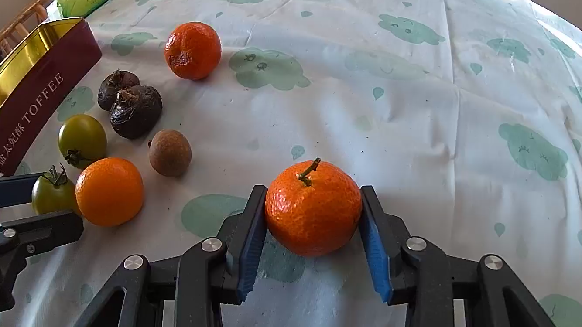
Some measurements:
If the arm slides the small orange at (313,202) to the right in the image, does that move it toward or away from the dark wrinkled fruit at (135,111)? away from
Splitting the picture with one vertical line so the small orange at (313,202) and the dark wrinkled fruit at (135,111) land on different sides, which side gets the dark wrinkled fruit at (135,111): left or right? left
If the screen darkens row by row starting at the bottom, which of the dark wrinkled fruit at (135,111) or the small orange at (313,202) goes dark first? the small orange
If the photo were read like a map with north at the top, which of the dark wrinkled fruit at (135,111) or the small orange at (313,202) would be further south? the small orange
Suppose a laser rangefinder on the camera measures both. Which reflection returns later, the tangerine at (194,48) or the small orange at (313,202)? the tangerine
